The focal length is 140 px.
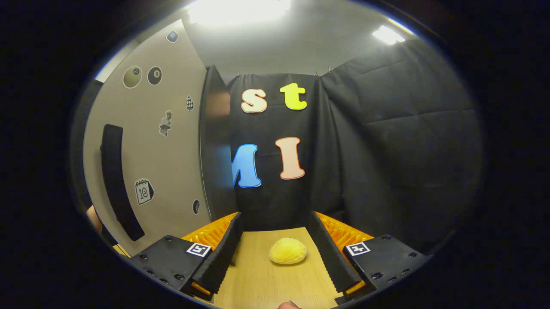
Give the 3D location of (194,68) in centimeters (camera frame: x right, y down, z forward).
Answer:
(-26.5, -33.0, 29.9)

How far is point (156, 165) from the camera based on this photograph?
0.610 feet

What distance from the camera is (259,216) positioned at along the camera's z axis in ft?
2.921

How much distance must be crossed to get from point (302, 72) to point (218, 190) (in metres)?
1.354

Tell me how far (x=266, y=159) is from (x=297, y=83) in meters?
0.824

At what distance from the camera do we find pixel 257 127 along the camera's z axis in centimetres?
95.4

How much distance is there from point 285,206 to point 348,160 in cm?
55.7

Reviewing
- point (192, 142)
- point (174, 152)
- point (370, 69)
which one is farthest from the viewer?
point (370, 69)

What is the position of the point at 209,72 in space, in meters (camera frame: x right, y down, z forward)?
(-0.260, -0.380, 0.403)

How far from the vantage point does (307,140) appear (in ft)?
3.224

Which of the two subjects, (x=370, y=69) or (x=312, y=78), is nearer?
(x=370, y=69)

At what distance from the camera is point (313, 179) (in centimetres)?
96.3

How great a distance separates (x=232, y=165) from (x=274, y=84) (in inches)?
33.03

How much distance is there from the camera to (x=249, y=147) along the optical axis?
36.13 inches

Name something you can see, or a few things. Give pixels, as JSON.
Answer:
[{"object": "blown-out ceiling lamp", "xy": [238, 9]}, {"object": "smaller lamp", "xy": [388, 34]}]

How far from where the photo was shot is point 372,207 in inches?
24.98

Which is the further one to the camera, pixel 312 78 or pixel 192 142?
pixel 312 78

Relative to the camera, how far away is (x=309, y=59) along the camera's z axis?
106.2cm
